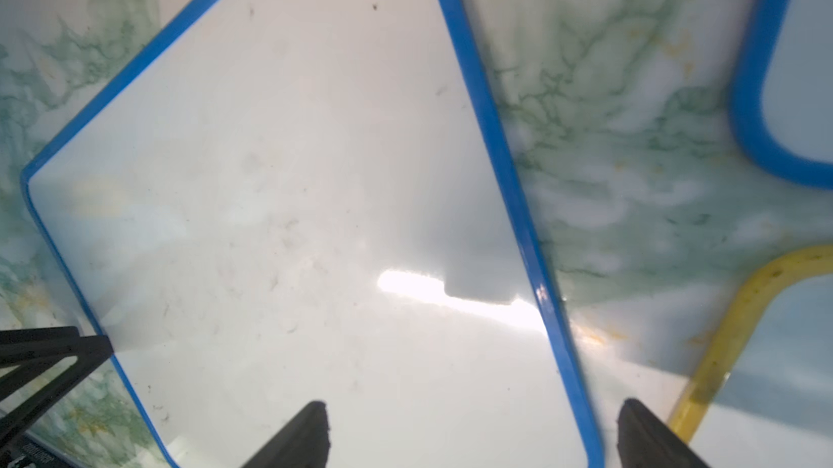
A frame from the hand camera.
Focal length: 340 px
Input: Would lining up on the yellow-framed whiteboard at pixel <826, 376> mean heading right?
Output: yes
